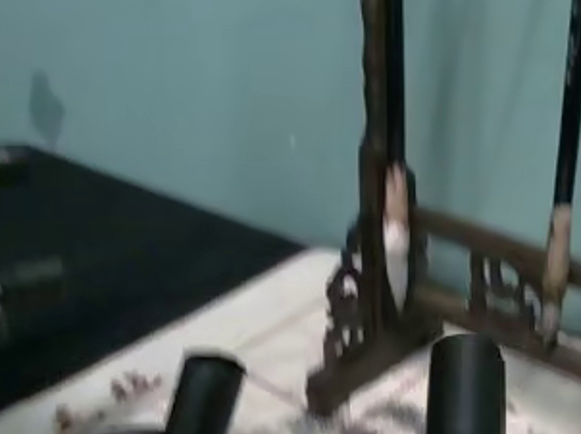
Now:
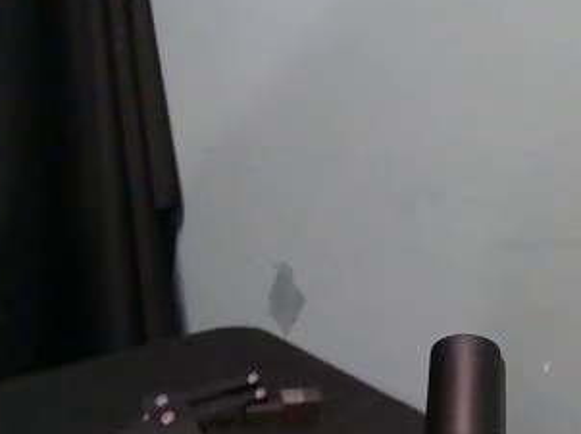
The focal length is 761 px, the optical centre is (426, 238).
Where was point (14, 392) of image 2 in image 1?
out of view
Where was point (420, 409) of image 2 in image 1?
[187, 199]
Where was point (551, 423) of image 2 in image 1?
[300, 193]
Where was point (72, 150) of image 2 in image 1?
out of view
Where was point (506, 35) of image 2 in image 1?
out of view
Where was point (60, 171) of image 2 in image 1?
out of view
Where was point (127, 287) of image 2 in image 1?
out of view
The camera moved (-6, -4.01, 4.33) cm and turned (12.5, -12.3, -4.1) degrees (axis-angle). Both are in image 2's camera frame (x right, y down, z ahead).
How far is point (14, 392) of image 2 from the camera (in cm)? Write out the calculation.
Match in image 1: out of view, so can't triangulate
Depth by eye ≈ 65.9 cm
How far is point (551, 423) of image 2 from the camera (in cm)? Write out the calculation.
Match in image 1: (300, 193)
Lens distortion: small
Without the rotation = (300, 193) rotated by (-12.5, 12.3, 4.1) degrees = (462, 357)
Parallax in x = 462 - 551 = -89 px
Pixels from centre = 462 - 426 = 36 px
Depth = (focal length * move right - pixels from centre * move ahead) / parallax = (761 * (-6) - 36 * 4.33) / (-89) = (-4566 - 155.88) / (-89) = -4721.88 / (-89) = 53.1 cm
